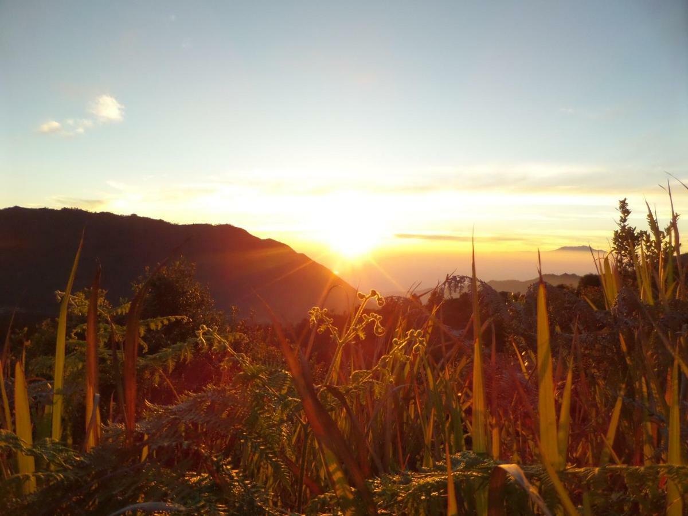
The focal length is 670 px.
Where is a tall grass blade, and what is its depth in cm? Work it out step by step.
Location: (477, 374)
Edge pixels: (475, 250), (479, 452)
Apparent size = √((479 - 475)² + (452 - 250)²) = 202 px
Actual size ≈ 40.9 cm
Depth = focal length × actual size / apparent size = 670 × 40.9 / 202 = 135.7 cm
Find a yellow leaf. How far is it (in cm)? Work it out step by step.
Location: (24, 427)
Edge pixels: (17, 362), (30, 492)
Apparent size = √((30 - 17)² + (492 - 362)²) = 131 px
Actual size ≈ 27.5 cm
Depth = focal length × actual size / apparent size = 670 × 27.5 / 131 = 140.6 cm
